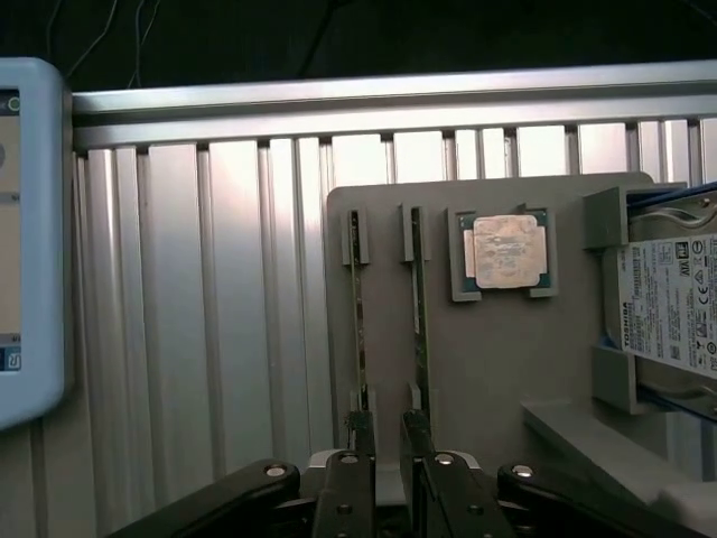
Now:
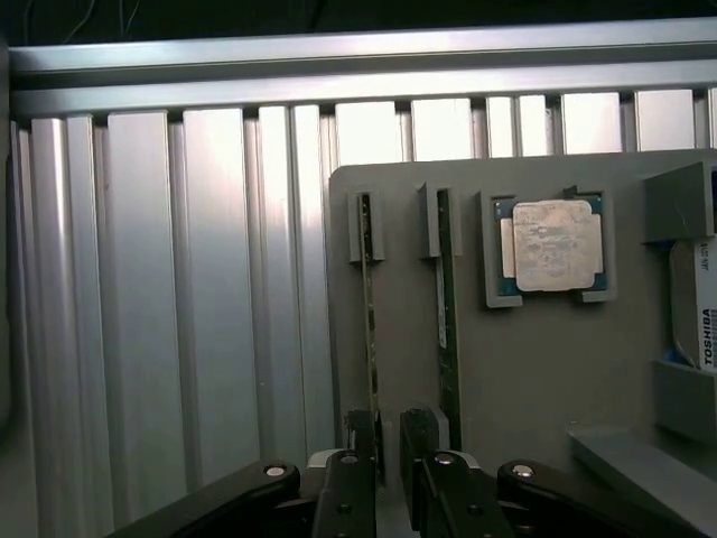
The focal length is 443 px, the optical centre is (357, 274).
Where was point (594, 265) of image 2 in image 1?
[539, 267]
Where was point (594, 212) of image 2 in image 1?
[539, 224]
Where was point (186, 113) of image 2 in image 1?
[211, 145]
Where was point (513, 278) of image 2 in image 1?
[474, 278]
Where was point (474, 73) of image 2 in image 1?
[445, 110]
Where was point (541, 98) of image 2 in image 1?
[500, 130]
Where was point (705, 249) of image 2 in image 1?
[623, 255]
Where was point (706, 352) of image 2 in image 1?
[625, 336]
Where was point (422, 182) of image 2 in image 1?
[400, 201]
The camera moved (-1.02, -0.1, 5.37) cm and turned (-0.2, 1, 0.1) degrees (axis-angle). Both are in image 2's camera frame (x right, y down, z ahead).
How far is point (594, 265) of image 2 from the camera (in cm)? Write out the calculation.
Same point in image 1: (539, 267)
Lens distortion: small
Corrected for the turn = (539, 267) rotated by (0.2, -1, -0.1) degrees = (530, 265)
Shift in x = 530 - 594 = -64 px
Pixels from centre = 530 - 357 = 173 px
Depth = (focal length * move right - pixels from centre * move ahead) / shift = (443 * (-1.02) - 173 * 5.37) / (-64) = (-451.86 - 929.01) / (-64) = -1380.87 / (-64) = 21.6 cm
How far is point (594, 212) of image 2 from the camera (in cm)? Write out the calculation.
Same point in image 1: (539, 224)
Lens distortion: small
Corrected for the turn = (539, 224) rotated by (0.2, -1, -0.1) degrees = (530, 222)
Shift in x = 530 - 594 = -64 px
Pixels from centre = 530 - 357 = 173 px
Depth = (focal length * move right - pixels from centre * move ahead) / shift = (443 * (-1.02) - 173 * 5.37) / (-64) = (-451.86 - 929.01) / (-64) = -1380.87 / (-64) = 21.6 cm
